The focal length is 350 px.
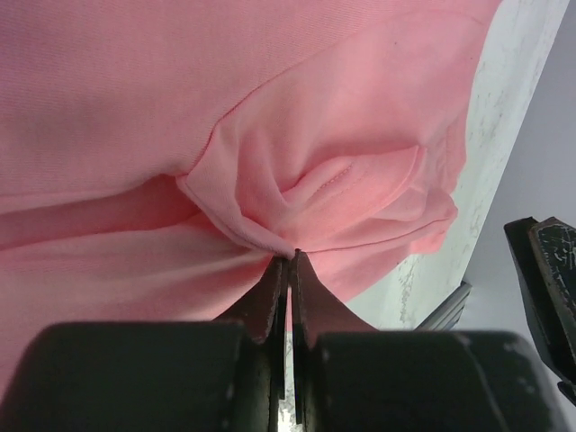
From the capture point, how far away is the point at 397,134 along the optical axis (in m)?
0.188

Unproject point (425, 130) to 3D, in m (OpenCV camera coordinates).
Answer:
(0.075, -0.050, 0.201)

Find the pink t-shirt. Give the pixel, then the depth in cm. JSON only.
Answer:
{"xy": [136, 90], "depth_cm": 9.2}

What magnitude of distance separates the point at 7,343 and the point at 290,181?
10.6cm

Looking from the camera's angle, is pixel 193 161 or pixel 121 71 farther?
pixel 193 161

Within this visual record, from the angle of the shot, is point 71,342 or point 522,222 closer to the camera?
point 71,342

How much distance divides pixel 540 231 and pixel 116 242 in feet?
0.543

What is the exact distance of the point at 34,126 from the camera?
8.2cm

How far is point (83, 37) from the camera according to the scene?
0.081 metres

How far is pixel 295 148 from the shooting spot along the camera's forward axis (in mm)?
141

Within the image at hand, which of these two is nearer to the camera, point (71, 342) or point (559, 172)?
point (71, 342)

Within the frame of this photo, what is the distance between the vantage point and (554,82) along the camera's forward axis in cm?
40.0

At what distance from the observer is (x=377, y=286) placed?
0.917ft

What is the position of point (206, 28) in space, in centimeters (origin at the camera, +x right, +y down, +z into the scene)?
(-2.5, -5.4, 10.0)

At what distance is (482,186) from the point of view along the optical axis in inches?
15.06

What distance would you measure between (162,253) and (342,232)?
99 millimetres

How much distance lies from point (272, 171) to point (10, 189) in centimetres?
8.1

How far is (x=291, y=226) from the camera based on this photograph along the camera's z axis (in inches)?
6.46
